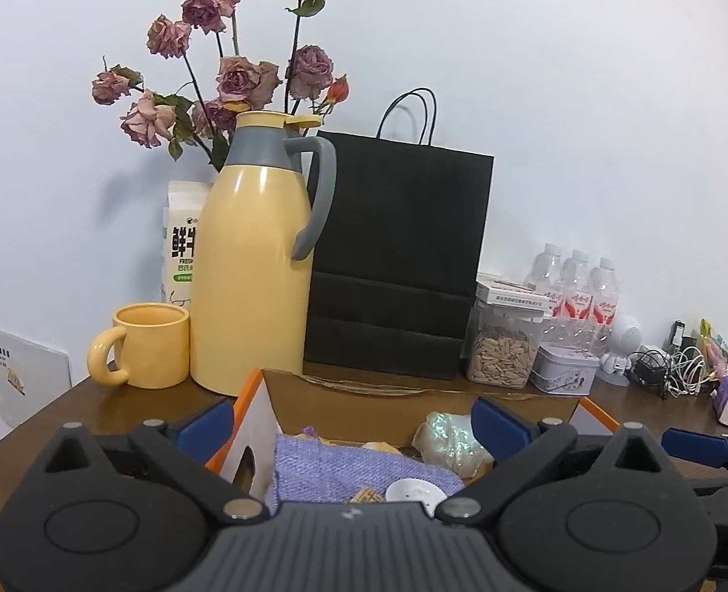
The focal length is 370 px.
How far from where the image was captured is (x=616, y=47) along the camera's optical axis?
0.52 meters

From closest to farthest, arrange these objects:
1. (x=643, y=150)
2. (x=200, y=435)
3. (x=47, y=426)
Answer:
(x=200, y=435) < (x=47, y=426) < (x=643, y=150)

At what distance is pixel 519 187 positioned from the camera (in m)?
0.60

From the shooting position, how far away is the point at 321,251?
516mm

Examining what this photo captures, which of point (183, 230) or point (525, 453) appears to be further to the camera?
point (183, 230)

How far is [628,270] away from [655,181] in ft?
0.69

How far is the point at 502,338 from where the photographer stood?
0.52 m

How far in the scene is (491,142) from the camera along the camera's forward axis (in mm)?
581

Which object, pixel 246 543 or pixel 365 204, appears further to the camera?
pixel 365 204

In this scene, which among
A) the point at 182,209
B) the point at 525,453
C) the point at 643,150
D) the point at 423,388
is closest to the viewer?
the point at 525,453

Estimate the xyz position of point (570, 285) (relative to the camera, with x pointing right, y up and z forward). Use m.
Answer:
(0.374, 0.022, 0.602)

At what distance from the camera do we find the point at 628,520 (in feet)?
0.15

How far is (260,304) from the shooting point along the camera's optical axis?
0.38m

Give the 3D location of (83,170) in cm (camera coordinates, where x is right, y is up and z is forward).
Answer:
(-58.8, 27.1, 58.9)

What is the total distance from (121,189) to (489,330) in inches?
27.98

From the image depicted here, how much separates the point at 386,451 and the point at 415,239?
33.2 cm

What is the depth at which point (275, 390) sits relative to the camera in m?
0.31

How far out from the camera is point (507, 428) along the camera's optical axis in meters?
0.11

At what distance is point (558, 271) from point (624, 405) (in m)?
0.27

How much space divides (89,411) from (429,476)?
0.33m

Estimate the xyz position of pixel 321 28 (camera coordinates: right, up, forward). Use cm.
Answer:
(-7.2, 47.8, 53.8)

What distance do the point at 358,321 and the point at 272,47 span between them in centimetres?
50.4

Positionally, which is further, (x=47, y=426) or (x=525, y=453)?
(x=47, y=426)
